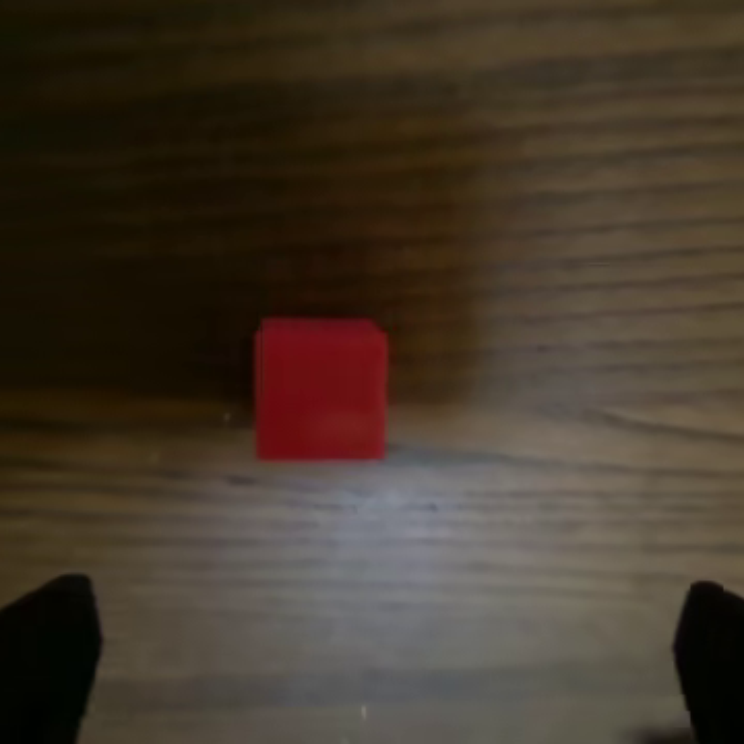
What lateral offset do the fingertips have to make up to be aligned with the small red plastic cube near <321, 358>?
1.4 cm left
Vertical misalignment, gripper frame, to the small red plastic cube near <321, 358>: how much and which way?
2.0 cm up
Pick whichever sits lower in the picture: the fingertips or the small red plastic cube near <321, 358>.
the fingertips
